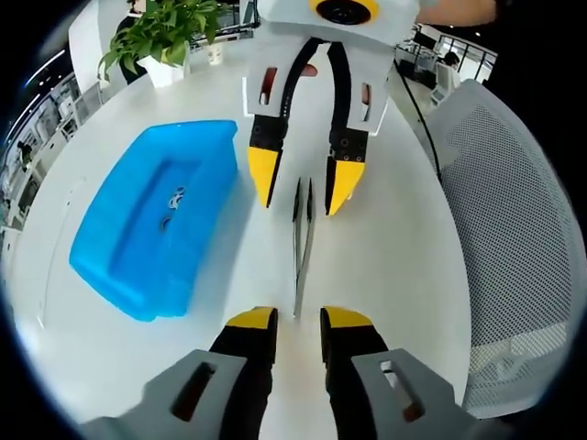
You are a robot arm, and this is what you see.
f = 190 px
Of the point at (277, 56) and the point at (166, 105), the one farther from the camera is the point at (166, 105).
Of the point at (195, 73) and the point at (304, 236), the shallower in depth is the point at (304, 236).
The point at (232, 327) is at a depth of 79 mm.
The distance from the camera to the point at (392, 321) is 121 mm.
